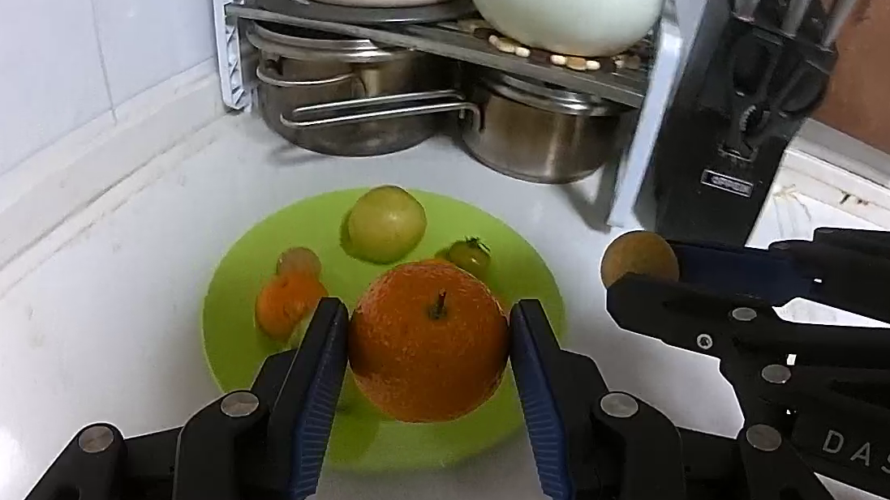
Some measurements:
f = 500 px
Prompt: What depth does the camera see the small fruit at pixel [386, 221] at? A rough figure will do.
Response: 32 cm.

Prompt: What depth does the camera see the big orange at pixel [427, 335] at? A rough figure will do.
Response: 11 cm.

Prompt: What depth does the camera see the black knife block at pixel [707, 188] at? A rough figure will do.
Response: 35 cm.

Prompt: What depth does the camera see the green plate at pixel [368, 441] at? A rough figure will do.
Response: 22 cm.

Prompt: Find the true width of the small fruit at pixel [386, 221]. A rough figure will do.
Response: 5 cm.

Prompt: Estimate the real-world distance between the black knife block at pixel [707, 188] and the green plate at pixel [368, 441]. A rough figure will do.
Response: 30 cm.

